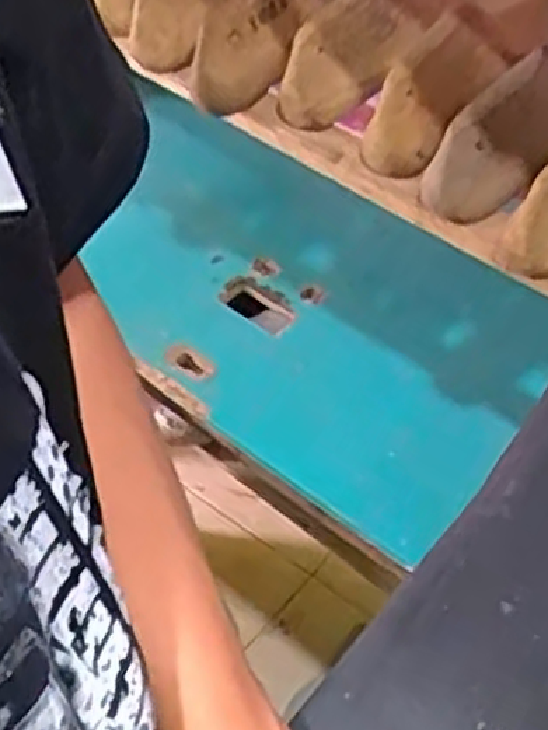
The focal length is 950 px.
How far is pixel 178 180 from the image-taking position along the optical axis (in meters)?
1.191

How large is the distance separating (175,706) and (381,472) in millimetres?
523

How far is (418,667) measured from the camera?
466 millimetres

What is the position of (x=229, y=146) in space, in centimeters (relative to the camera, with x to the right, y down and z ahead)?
(-5.4, -25.9, 119.3)

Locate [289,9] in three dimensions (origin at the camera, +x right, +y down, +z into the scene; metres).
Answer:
(0.013, -0.289, 0.832)

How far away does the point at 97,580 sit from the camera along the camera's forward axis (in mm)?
314

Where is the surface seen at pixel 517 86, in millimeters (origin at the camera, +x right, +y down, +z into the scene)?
(171, -192, 698)

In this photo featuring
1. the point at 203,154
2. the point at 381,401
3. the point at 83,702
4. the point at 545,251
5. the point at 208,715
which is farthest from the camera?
the point at 203,154

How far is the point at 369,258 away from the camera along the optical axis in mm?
1083

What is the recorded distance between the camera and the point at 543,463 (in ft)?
1.761

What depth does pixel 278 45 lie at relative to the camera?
2.708ft

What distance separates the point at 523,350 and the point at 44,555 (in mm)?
763

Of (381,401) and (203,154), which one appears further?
(203,154)

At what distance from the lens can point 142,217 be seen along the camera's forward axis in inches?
45.94

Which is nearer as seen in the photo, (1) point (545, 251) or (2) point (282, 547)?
(1) point (545, 251)

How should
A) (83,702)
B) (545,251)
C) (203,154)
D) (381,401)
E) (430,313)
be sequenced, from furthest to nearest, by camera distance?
(203,154) → (430,313) → (381,401) → (545,251) → (83,702)

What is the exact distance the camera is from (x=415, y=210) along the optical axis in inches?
29.13

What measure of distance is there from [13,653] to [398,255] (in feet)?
2.779

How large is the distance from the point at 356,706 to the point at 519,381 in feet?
1.919

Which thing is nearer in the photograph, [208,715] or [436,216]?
[208,715]

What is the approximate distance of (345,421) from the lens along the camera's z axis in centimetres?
93.0

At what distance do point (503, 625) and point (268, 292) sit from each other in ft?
2.026

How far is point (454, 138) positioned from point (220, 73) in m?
0.227
